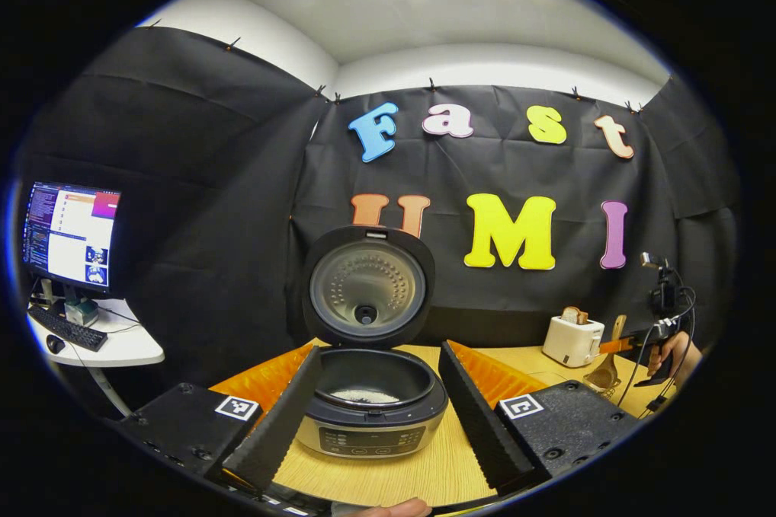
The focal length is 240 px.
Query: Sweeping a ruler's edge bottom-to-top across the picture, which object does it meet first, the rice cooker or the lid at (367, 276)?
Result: the rice cooker
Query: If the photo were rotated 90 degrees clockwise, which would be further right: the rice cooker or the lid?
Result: the lid
